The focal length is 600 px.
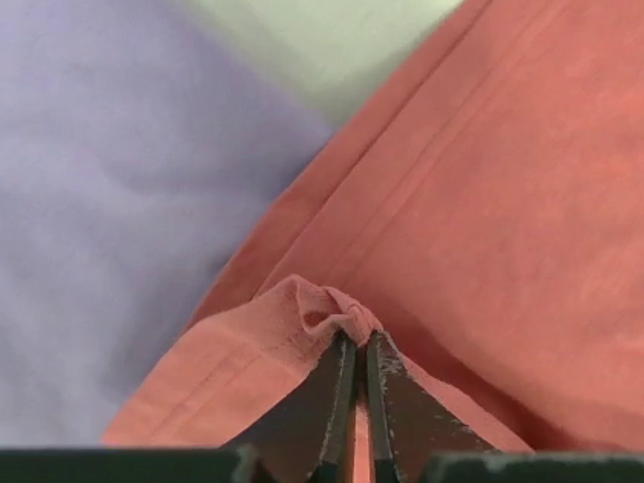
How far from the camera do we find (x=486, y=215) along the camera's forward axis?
0.703ft

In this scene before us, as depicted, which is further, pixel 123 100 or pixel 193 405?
pixel 123 100

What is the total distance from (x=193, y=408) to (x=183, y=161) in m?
0.09

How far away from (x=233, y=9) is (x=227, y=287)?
0.09 meters

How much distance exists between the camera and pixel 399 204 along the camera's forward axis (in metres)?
0.21

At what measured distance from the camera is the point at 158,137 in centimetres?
21.4

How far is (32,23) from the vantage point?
207 millimetres

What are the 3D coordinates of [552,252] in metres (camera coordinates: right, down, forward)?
(0.084, 0.004, 0.217)

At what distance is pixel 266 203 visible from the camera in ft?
0.71

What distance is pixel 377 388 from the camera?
10.3cm

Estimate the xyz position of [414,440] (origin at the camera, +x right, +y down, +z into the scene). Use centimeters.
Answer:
(1.2, 2.7, 8.0)

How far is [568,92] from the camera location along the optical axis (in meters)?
0.21

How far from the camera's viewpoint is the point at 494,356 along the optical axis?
22.4 centimetres

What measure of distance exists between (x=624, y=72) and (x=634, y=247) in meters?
0.06

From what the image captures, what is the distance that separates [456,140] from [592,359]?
0.10 m

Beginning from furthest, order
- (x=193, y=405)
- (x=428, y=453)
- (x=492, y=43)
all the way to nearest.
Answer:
(x=492, y=43) > (x=193, y=405) > (x=428, y=453)

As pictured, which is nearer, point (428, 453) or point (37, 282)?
point (428, 453)

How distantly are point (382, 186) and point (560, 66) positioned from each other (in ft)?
0.24

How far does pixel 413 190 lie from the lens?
0.694 feet

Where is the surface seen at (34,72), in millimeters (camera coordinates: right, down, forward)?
(-95, -55, 210)

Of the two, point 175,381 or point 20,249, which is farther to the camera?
point 20,249

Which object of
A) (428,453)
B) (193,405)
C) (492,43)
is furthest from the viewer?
(492,43)
